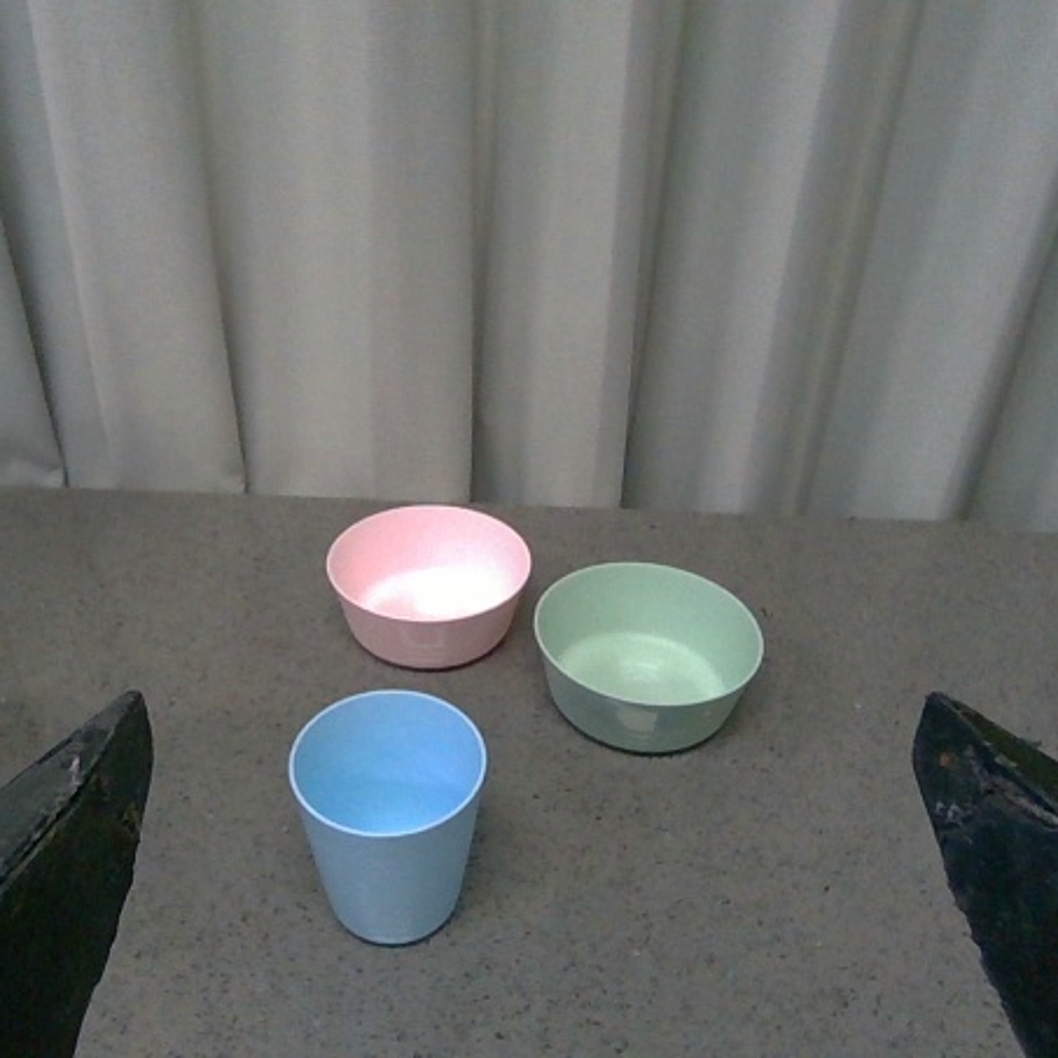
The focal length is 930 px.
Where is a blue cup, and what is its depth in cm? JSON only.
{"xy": [386, 767], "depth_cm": 41.3}
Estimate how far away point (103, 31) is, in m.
0.527
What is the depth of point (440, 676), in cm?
53.0
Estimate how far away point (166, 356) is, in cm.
64.5
